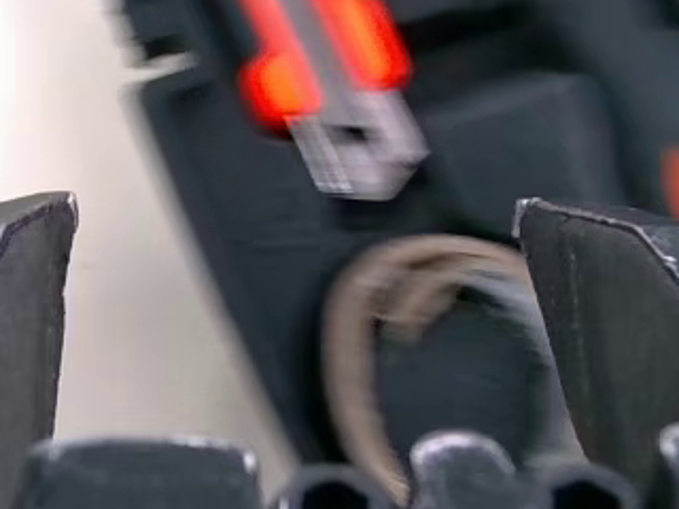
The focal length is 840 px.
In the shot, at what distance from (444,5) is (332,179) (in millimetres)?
49

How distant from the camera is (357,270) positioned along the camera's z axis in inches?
6.33

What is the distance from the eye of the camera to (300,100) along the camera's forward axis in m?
0.162

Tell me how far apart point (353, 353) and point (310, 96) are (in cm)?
5.0

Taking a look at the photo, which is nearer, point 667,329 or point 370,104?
point 667,329

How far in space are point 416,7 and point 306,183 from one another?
48 mm

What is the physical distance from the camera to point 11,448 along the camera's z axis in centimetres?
7.1

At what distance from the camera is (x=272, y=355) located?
0.153 m

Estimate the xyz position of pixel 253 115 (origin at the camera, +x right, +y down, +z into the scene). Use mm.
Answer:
(-17, -27, 162)

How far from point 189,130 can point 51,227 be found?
0.233 ft

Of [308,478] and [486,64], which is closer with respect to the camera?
[308,478]

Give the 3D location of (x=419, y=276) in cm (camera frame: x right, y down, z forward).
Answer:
(1.5, 0.4, 16.1)

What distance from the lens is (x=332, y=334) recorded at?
0.155 metres

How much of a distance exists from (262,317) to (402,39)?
2.67 inches

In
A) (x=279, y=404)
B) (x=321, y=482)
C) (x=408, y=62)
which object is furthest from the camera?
(x=408, y=62)

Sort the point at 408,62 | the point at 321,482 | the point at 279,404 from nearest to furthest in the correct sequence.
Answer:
the point at 321,482, the point at 279,404, the point at 408,62

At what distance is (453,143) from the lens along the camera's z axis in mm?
168

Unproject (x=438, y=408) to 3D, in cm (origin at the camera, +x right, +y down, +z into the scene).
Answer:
(1.8, 2.8, 16.0)

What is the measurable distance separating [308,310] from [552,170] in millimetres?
55

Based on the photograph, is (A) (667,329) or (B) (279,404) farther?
(B) (279,404)

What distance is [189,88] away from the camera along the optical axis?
0.524ft

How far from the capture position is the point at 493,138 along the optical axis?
16.9 centimetres

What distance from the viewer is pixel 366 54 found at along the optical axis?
168 mm
